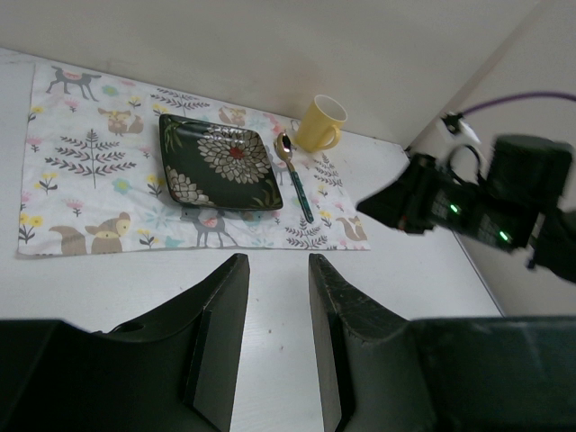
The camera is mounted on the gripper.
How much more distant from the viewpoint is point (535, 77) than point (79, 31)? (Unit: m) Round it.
0.23m.
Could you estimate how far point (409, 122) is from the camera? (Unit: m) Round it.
0.96m.
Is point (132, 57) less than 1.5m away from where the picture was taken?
Yes.
